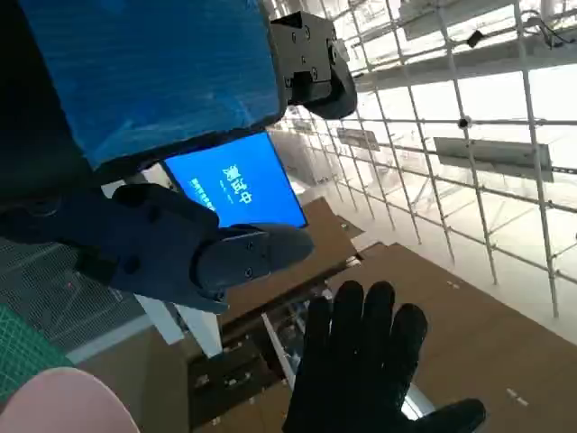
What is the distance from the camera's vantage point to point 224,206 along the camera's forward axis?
119.9 cm

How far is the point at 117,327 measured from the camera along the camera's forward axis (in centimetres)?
140.9

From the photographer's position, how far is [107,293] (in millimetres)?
1376
